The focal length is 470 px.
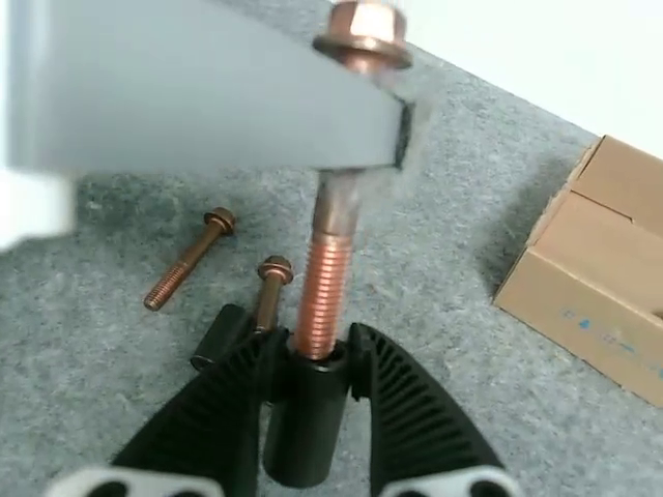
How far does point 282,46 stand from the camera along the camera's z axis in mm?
61

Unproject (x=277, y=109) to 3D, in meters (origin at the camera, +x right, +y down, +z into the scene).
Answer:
(-0.009, -0.019, 0.063)

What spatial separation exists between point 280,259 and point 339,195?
170mm

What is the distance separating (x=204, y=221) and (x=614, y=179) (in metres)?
0.29

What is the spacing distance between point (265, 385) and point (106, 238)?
21.6 cm

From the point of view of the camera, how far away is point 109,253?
270 millimetres

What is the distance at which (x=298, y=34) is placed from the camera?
0.49 m

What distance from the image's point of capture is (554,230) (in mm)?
332

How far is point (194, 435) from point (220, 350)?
0.482 ft

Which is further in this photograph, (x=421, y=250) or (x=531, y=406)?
(x=421, y=250)

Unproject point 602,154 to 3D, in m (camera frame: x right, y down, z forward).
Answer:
(0.183, -0.066, 0.332)

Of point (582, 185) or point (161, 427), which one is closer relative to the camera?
point (161, 427)

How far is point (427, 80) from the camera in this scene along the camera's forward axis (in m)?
0.46

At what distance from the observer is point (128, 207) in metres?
0.29

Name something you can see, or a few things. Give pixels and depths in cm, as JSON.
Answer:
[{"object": "bolt", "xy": [329, 260], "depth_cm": 11.0}, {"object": "spare sleeve", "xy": [220, 335], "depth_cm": 23.1}, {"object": "black sleeve", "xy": [303, 425], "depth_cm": 11.6}, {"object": "box", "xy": [591, 260], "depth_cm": 31.7}]

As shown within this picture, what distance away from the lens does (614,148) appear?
0.33m

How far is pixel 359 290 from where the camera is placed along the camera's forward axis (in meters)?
0.28

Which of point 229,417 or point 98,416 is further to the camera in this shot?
point 98,416
